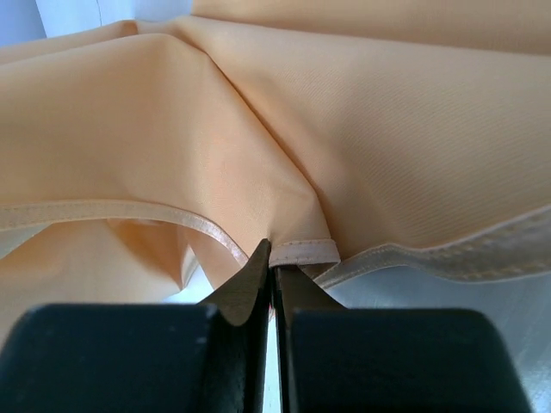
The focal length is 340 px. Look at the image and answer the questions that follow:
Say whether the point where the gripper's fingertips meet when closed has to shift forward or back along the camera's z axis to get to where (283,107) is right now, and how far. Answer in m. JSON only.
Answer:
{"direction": "back", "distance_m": 0.032}

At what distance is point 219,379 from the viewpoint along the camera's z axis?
0.041m

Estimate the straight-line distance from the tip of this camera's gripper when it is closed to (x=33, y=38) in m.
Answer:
0.443

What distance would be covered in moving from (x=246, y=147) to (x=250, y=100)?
18mm

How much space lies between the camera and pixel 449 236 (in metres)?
0.085

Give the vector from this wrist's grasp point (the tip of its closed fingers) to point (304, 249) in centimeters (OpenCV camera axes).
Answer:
(1.2, -0.3, -3.4)

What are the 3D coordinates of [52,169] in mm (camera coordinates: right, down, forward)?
(-83, -14, 123)

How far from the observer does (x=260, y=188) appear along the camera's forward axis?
134 millimetres

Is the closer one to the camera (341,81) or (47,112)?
(341,81)

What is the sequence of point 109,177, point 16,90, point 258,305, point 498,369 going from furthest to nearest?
point 109,177 → point 16,90 → point 258,305 → point 498,369

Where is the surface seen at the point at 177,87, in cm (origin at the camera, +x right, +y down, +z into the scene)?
(-4.1, -5.0, 14.0)

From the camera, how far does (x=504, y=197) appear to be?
0.240 ft

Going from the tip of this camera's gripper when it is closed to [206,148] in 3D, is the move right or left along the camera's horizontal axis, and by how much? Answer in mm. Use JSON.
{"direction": "left", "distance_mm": 29}

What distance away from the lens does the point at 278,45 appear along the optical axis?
0.347 feet

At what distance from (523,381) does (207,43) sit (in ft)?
0.491

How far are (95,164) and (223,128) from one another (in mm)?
53

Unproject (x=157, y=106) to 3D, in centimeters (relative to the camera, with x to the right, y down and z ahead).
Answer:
(-5.0, -4.2, 14.1)

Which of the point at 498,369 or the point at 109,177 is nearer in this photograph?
the point at 498,369

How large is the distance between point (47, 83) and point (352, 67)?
10.2cm

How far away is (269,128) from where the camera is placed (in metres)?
0.130

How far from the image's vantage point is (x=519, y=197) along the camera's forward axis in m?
0.071

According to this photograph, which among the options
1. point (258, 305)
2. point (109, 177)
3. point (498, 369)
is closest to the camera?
point (498, 369)

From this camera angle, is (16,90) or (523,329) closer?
(523,329)

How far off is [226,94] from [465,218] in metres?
0.098

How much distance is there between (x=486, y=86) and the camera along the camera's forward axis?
6.8 cm

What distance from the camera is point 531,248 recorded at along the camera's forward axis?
0.238 feet

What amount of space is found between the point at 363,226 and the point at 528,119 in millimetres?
56
